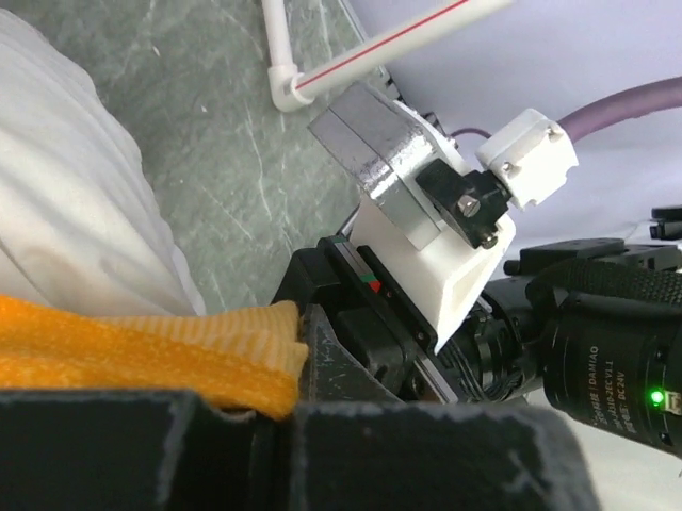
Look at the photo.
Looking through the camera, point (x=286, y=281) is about 7 inches away.
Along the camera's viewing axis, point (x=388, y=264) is 6 inches out.
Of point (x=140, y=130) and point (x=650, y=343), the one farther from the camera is point (x=140, y=130).
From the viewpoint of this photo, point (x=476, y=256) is 5 inches away.
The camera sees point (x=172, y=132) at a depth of 17 inches.
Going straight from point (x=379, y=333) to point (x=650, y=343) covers 4 inches.
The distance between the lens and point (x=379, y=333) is 6 inches.
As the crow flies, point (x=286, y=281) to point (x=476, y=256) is 3 inches.
